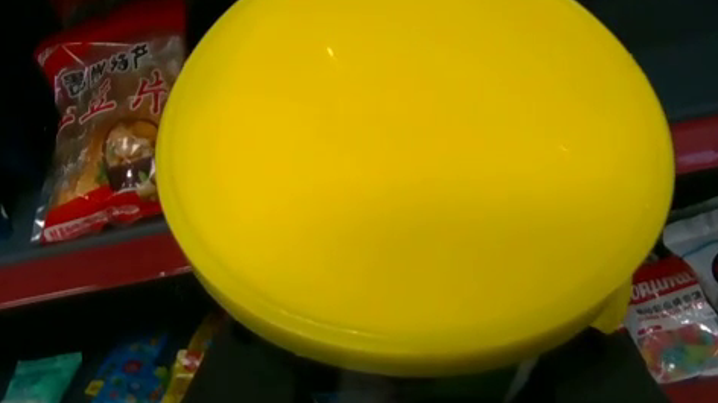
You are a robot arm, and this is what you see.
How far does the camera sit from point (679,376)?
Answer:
63.5 cm.
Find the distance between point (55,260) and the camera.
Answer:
48.0 cm.
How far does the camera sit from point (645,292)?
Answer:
69.7 cm.
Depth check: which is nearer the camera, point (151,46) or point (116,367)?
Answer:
Point (151,46).
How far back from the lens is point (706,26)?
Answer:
51.1 cm.
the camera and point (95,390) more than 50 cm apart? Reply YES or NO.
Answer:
YES.
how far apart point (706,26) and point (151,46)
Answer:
58.3 cm.
